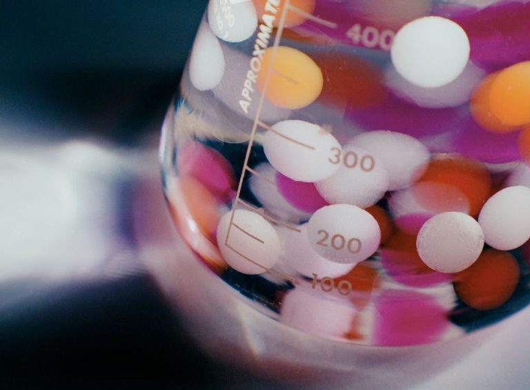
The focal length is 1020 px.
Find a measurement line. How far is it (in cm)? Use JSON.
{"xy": [260, 265], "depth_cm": 16.4}
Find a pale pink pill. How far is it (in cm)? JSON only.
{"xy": [395, 155], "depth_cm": 15.0}
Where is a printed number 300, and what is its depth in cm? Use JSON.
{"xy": [352, 159], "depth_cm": 15.1}
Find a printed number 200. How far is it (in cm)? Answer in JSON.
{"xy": [339, 242], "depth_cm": 15.6}
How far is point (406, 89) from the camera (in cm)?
14.6
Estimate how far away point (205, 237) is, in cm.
17.1
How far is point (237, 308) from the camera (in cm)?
17.5
